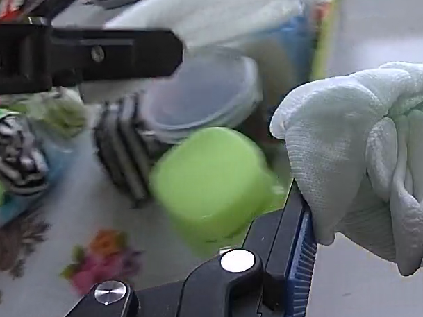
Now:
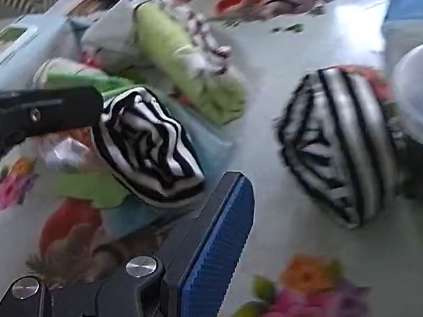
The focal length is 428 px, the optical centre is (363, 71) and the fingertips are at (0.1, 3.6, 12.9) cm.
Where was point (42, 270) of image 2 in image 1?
out of view
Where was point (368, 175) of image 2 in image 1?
[128, 167]
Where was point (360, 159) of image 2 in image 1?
[121, 155]
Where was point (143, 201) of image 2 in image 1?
[13, 195]
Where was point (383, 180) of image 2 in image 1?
[140, 170]
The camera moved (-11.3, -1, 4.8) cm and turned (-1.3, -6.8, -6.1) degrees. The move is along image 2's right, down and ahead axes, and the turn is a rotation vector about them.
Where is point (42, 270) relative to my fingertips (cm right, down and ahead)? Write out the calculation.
In image 1: out of view, so can't triangulate
Estimated depth: about 17.7 cm
Right of the camera: about -18.8 cm
Down from the camera: about 11.7 cm
Offset = (right, down, depth) - fingertips = (-18.8, 11.7, 17.7) - (0.1, 3.6, 12.9) = (-18.9, 8.1, 4.8) cm
Between the fingers? no
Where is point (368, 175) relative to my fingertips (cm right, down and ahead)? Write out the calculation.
In image 1: (128, 167)
Lens distortion: too large to triangulate
Estimated depth: about 17.6 cm
Right of the camera = (x - centre x) * depth / focal length = (368 - 363) * 17.6 / 428 = 0.2 cm
Down from the camera = (y - centre y) * depth / focal length = (175 - 71) * 17.6 / 428 = 4.3 cm
Offset = (right, down, depth) - fingertips = (0.2, 4.3, 17.6) - (0.1, 3.6, 12.9) = (0.1, 0.7, 4.7) cm
Between the fingers? no
